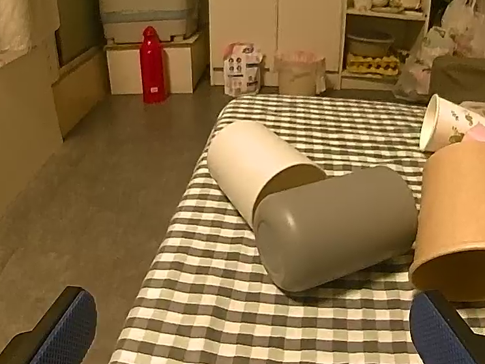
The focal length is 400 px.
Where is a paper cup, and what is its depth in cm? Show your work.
Pixel: (253, 164)
Edges: (222, 189), (286, 143)
Size in pixels = sqrt((286 - 222)^2 + (189 - 143)^2) = 79 px
Actual size: about 6.6 cm
Depth = focal length * actual size / size in pixels = 400 * 6.6 / 79 = 33.4 cm
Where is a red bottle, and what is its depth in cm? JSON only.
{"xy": [152, 55], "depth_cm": 188.1}
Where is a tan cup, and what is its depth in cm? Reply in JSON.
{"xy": [470, 244], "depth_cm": 20.7}
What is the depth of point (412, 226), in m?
0.266
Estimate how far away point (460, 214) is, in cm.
22.3
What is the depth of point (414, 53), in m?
2.050
